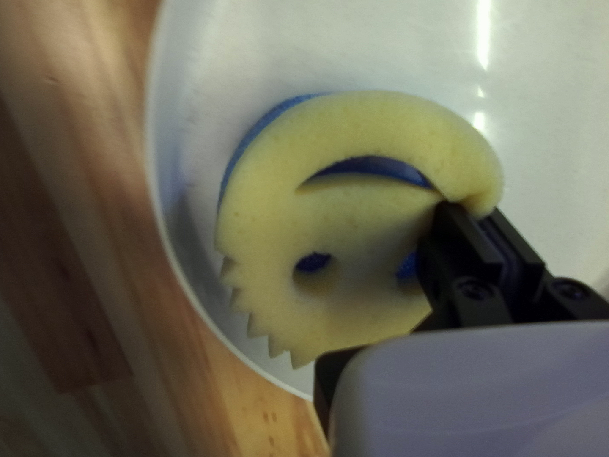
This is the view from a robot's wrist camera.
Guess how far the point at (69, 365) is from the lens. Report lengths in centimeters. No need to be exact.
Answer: Somewhere near 19 centimeters.
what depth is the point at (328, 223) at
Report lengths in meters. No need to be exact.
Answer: Approximately 0.15 meters.
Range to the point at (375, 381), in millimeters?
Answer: Around 71 millimeters.
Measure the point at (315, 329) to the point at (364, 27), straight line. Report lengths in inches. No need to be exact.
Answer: The distance is about 4 inches.
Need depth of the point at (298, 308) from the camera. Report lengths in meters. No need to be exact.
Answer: 0.16 meters or so.
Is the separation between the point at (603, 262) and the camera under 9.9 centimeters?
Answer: No
